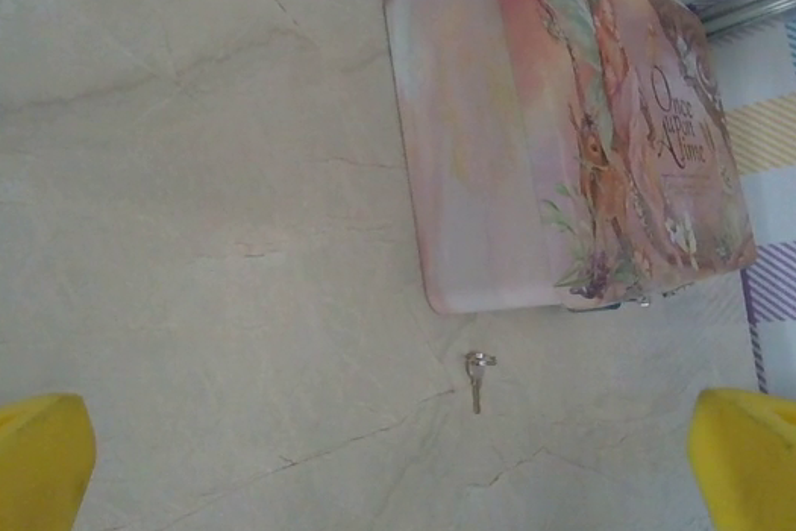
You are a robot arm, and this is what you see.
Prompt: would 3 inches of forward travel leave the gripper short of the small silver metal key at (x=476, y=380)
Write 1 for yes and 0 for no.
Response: 1

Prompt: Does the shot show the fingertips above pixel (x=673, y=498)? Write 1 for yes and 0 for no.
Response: 1

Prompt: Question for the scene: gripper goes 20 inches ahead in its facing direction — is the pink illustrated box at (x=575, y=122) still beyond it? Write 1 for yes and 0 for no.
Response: 0

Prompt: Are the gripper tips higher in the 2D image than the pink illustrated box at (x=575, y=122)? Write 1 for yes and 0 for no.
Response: 0

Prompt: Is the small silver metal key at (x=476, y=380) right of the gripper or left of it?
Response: right

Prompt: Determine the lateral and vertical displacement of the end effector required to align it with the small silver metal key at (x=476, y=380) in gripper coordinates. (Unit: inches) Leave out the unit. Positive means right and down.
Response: (1.9, 5.8)

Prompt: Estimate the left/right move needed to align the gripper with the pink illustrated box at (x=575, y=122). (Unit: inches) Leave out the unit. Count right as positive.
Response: 3.2

